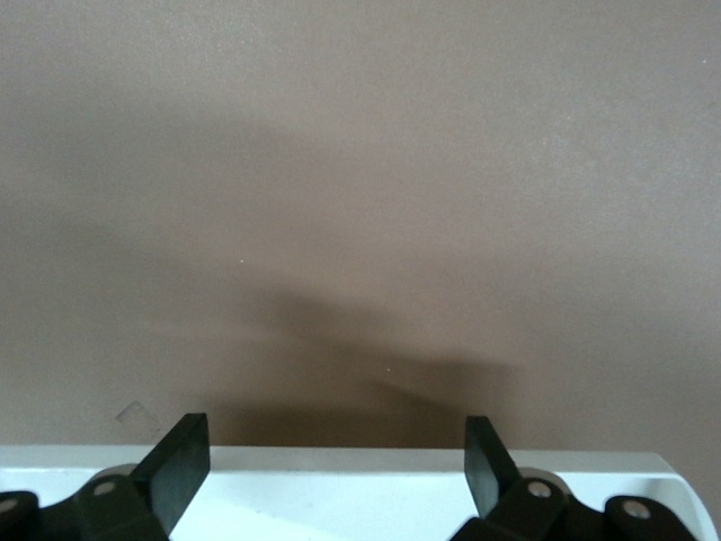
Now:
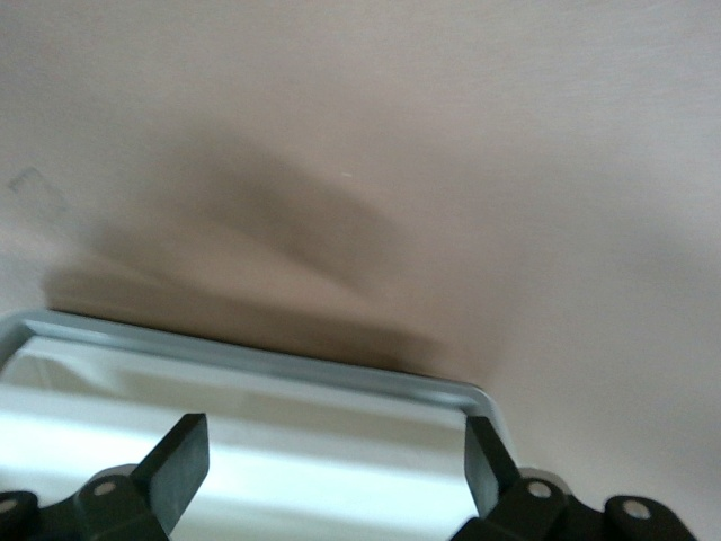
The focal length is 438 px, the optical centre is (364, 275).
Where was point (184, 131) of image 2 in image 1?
[255, 357]
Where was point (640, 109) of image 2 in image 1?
[623, 282]
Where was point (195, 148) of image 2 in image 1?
[264, 369]
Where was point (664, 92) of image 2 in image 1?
[637, 267]
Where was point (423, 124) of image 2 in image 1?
[445, 323]
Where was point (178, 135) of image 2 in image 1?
[250, 361]
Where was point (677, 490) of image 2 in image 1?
out of view
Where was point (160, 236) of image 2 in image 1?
[238, 443]
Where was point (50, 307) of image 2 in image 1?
hidden
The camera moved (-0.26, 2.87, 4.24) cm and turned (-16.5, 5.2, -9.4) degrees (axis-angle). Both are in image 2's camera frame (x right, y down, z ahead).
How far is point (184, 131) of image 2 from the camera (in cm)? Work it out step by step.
Same point in image 1: (255, 357)
Lens distortion: small
Corrected for the turn = (255, 357) rotated by (16.5, -5.2, 9.4) degrees = (211, 208)
Parallax in y = 208 - 131 = 77 px
Pixels from centre = 208 - 275 = -67 px
Depth = (focal length * move down - pixels from centre * move ahead) / parallax = (438 * 2.87 - (-67) * 4.24) / 77 = (1257.06 - (-284.08)) / 77 = 1541.14 / 77 = 20.0 cm
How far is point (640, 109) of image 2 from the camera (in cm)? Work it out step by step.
Same point in image 1: (623, 282)
Lens distortion: small
Corrected for the turn = (623, 282) rotated by (16.5, -5.2, 9.4) degrees = (583, 195)
Parallax in y = 195 - 109 = 86 px
Pixels from centre = 195 - 275 = -80 px
Depth = (focal length * move down - pixels from centre * move ahead) / parallax = (438 * 2.87 - (-80) * 4.24) / 86 = (1257.06 - (-339.2)) / 86 = 1596.26 / 86 = 18.6 cm
